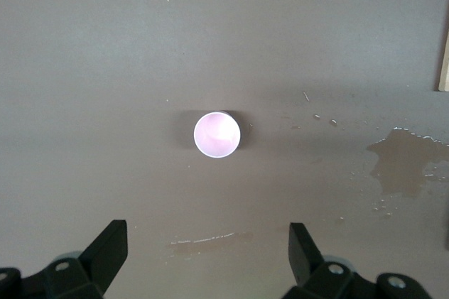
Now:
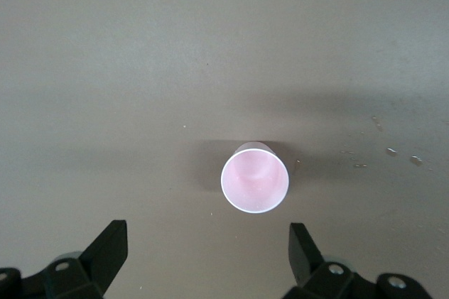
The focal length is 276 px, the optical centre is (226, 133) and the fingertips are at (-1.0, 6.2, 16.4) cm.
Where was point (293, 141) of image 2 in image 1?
[247, 110]
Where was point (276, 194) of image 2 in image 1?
[232, 145]
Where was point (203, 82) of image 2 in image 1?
[181, 67]
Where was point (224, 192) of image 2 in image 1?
[196, 143]
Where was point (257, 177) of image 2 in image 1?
[219, 133]
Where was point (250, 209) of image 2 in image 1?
[214, 155]
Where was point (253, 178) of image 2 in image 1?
[217, 134]
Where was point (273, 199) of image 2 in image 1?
[230, 148]
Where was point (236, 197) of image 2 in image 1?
[204, 146]
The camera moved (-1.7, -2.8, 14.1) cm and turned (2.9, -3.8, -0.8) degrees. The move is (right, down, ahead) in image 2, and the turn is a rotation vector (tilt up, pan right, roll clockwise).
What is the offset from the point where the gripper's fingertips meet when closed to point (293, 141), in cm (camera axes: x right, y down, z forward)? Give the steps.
Same point in image 1: (247, 110)
Lens distortion: small
Corrected for the turn = (247, 110) rotated by (-2.9, 3.8, 0.8) degrees = (266, 124)
Shift in x = 266 - 293 = -27 px
Pixels from centre = 266 - 226 = 40 px
Depth = (focal length * move right - pixels from centre * move ahead) / shift = (276 * (-1.7) - 40 * 14.1) / (-27) = (-469.2 - 564) / (-27) = -1033.2 / (-27) = 38.3 cm
Right of the camera = (x - centre x) * depth / focal length = (293 - 226) * 38.3 / 276 = 9.3 cm
Down from the camera = (y - centre y) * depth / focal length = (141 - 133) * 38.3 / 276 = 1.1 cm
From the fingertips = (right, down, depth) - fingertips = (9.3, 1.1, 38.3) - (-1.0, 6.2, 16.4) = (10.3, -5.1, 21.9) cm
Between the fingers? no
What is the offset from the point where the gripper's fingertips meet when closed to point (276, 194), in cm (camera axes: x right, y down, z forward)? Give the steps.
Same point in image 1: (232, 145)
Lens distortion: small
Corrected for the turn = (232, 145) rotated by (-2.9, 3.8, 0.8) degrees = (250, 159)
Shift in y = 159 - 194 = -35 px
Pixels from centre = 159 - 133 = 26 px
Depth = (focal length * move down - pixels from centre * move ahead) / shift = (276 * (-2.8) - 26 * 14.1) / (-35) = (-772.8 - 366.6) / (-35) = -1139.4 / (-35) = 32.6 cm
Right of the camera = (x - centre x) * depth / focal length = (276 - 226) * 32.6 / 276 = 5.9 cm
Down from the camera = (y - centre y) * depth / focal length = (194 - 133) * 32.6 / 276 = 7.2 cm
From the fingertips = (right, down, depth) - fingertips = (5.9, 7.2, 32.6) - (-1.0, 6.2, 16.4) = (6.9, 1.0, 16.2) cm
Between the fingers? no
